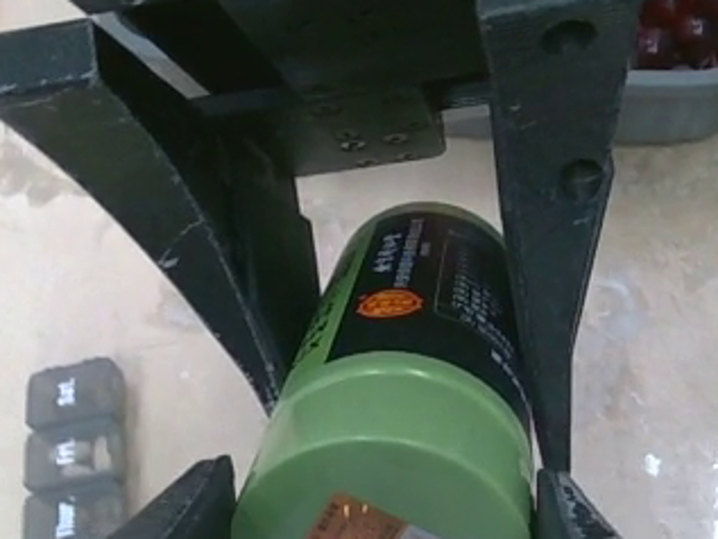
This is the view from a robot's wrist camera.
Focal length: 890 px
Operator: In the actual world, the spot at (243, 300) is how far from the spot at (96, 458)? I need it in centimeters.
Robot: 22 centimeters
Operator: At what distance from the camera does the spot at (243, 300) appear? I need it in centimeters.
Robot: 18 centimeters
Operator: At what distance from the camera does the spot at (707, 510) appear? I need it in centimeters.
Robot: 33 centimeters
